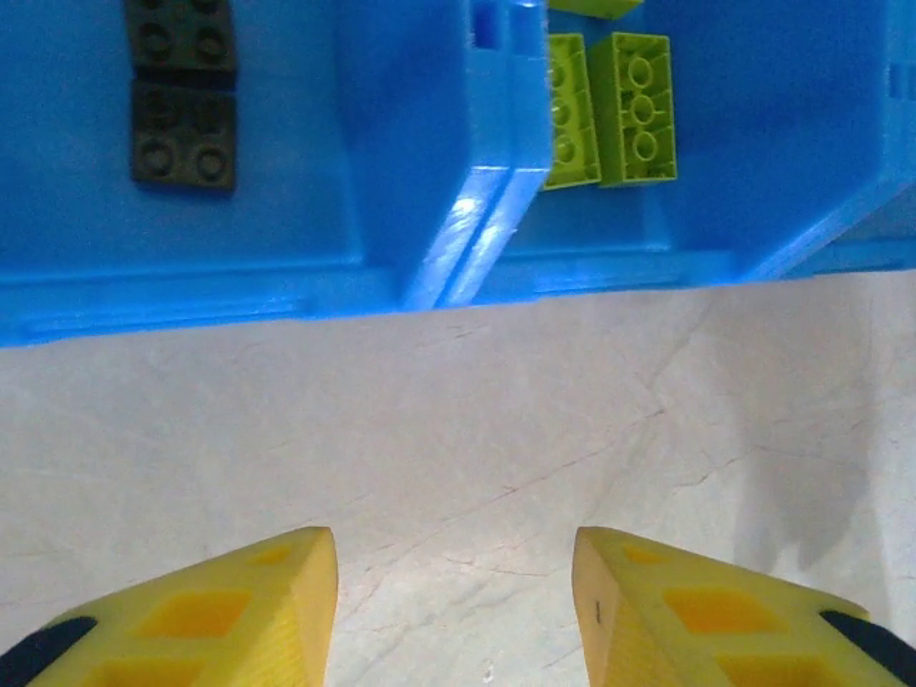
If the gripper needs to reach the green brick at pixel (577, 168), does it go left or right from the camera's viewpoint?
right
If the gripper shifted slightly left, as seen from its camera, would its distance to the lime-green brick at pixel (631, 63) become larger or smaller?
larger
